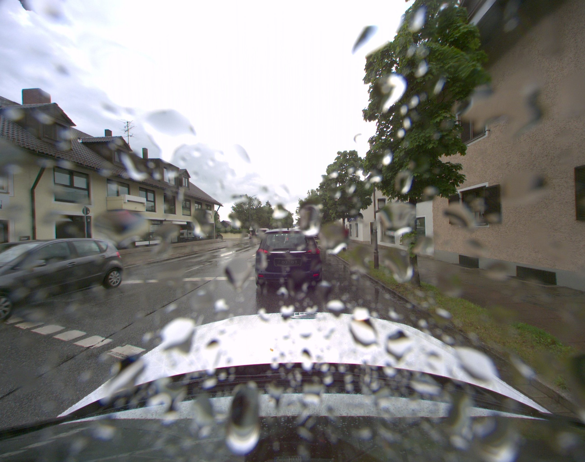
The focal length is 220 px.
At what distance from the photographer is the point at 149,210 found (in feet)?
71.1

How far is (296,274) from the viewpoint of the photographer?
5.37 m

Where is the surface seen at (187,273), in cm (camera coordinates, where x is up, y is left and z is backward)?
(-172, 433, -869)

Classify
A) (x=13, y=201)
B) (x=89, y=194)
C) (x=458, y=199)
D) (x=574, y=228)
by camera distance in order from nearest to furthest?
(x=574, y=228)
(x=458, y=199)
(x=13, y=201)
(x=89, y=194)

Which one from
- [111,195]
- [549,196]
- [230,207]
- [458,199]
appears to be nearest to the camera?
[549,196]

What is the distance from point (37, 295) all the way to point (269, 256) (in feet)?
16.4

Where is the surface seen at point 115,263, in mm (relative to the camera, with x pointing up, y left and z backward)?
(-1026, 5565, -6738)

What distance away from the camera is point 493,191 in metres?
6.77

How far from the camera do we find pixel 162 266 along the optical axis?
903 cm

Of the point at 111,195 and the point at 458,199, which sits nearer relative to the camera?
the point at 458,199

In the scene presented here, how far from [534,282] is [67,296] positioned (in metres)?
11.4

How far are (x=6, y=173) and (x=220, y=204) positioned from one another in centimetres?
2643

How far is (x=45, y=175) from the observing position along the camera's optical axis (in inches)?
503

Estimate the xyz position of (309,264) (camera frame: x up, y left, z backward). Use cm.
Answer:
(-85, -32, -543)

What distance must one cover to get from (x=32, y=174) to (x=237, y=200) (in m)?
43.2

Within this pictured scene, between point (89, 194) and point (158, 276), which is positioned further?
point (89, 194)

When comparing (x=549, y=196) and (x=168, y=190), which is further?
(x=168, y=190)

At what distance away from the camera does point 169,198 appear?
26031 mm

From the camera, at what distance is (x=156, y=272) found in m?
8.72

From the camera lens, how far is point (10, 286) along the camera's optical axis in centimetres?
436

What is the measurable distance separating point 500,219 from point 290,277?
6577mm

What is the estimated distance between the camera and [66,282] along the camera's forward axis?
5.29 m

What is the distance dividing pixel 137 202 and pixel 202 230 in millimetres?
14673
